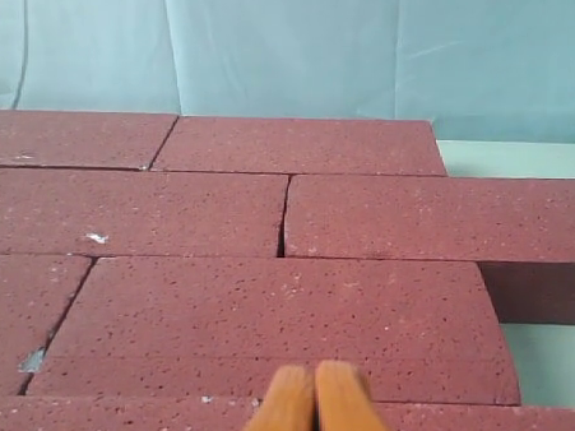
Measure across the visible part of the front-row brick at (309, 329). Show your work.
True span ≈ 23.6 cm
Edges: (63, 325), (501, 333)
Span in pixels = sqrt((501 - 63)^2 + (333 - 325)^2) = 438 px
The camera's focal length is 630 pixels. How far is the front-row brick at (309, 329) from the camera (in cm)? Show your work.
Distance = focal length * true span / span in pixels = 630 * 23.6 / 438 = 33.9 cm
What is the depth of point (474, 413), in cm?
29.1
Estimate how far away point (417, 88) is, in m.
0.664
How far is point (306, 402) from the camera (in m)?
0.098
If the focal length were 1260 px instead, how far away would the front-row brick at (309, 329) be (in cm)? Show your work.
Distance = focal length * true span / span in pixels = 1260 * 23.6 / 438 = 67.9 cm
